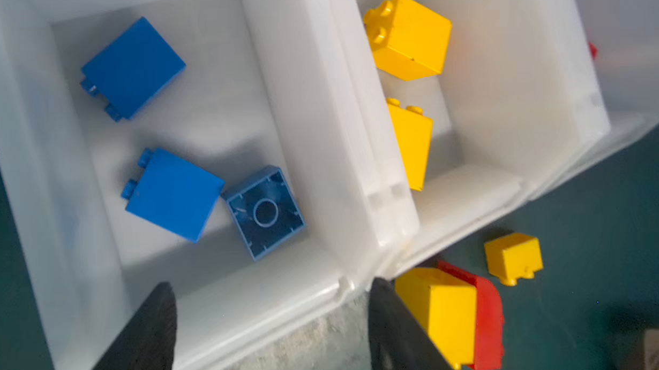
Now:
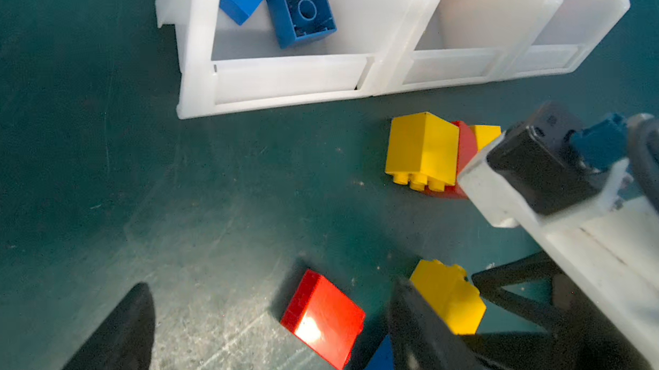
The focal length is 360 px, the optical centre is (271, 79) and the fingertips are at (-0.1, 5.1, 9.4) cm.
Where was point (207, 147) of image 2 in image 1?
out of view
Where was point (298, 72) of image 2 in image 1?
[255, 331]
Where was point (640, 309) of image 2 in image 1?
out of view
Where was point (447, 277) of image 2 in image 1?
out of view
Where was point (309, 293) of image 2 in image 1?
out of view
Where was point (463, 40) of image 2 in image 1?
[484, 155]
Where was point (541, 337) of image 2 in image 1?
out of view
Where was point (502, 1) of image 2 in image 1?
[528, 124]
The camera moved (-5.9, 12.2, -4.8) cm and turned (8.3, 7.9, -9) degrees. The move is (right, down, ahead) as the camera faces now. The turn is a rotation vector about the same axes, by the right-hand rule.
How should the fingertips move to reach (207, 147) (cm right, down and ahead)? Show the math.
Match in image 1: out of view, so can't triangulate
Depth by eye ≈ 19.6 cm
Right of the camera ≈ -3.5 cm
Down from the camera ≈ 3.5 cm
Offset = (right, down, depth) - fingertips = (-3.5, 3.5, 19.6) - (-0.1, 5.1, 9.4) = (-3.4, -1.6, 10.2) cm
Is that point where the fingertips would close? no
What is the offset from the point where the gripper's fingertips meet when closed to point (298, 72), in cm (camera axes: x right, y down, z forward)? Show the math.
Match in image 1: (255, 331)
Lens distortion: small
Without the rotation = (255, 331) rotated by (-8.3, -7.9, 9) degrees = (149, 415)
Disparity in y = 415 - 72 = 343 px
Pixels from centre = 415 - 79 = 336 px
Depth = (focal length · move down - pixels from centre · move ahead) / disparity = (360 · 12.2 - 336 · (-4.8)) / 343 = (4392 - (-1612.8)) / 343 = 6004.8 / 343 = 17.5 cm
Right of the camera = (x - centre x) · depth / focal length = (298 - 271) · 17.5 / 360 = 1.3 cm
Down from the camera = (y - centre y) · depth / focal length = (72 - 79) · 17.5 / 360 = -0.3 cm
Offset = (right, down, depth) - fingertips = (1.3, -0.3, 17.5) - (-0.1, 5.1, 9.4) = (1.4, -5.4, 8.1) cm
Is that point where the fingertips would close? no
